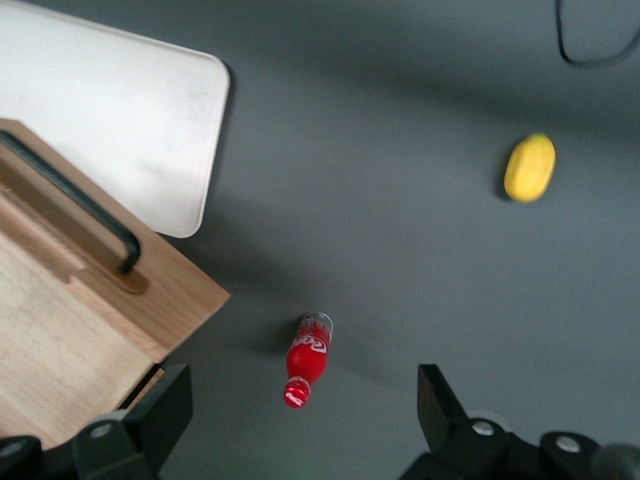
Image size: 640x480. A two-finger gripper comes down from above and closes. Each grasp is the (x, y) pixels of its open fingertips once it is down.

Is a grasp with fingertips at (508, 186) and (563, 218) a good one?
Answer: No

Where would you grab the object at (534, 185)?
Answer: [[493, 160], [558, 170]]

